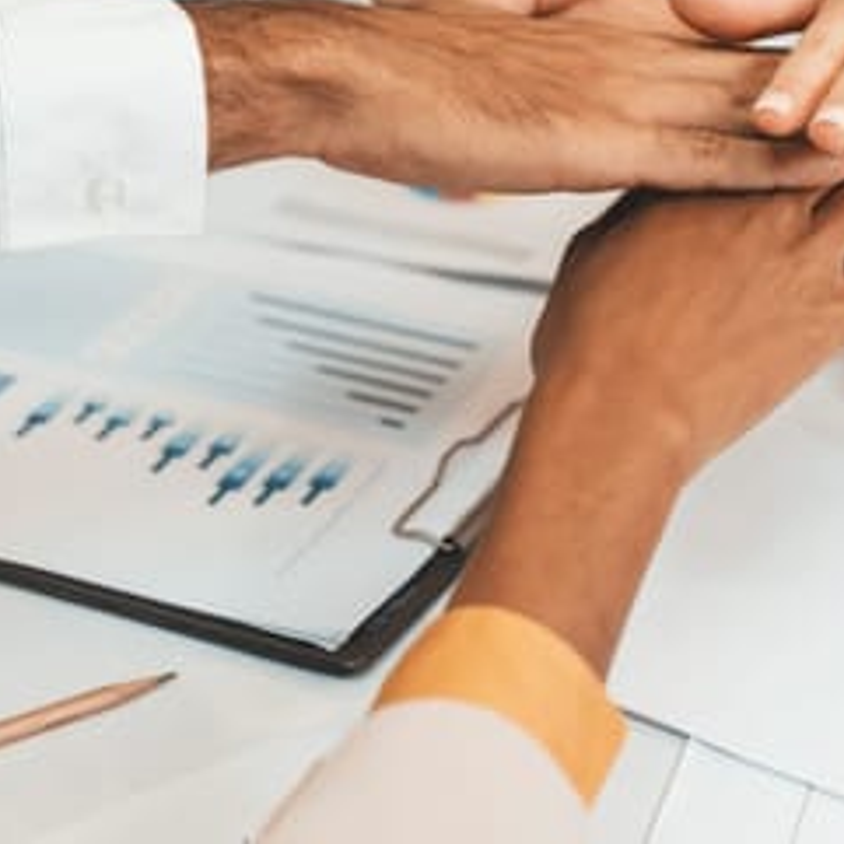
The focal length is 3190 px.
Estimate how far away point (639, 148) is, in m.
1.119
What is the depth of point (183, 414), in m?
1.119
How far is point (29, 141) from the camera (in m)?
1.033
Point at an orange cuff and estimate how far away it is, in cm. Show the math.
Pixel: (516, 688)
Opposite edges: (422, 635), (621, 744)
Span in the image = √((621 - 422)² + (744 - 635)²) = 227 px
Actual span ≈ 6.6 cm
Distance = focal length · actual span / span in the image = 3190 · 6.6 / 227 = 92.7 cm
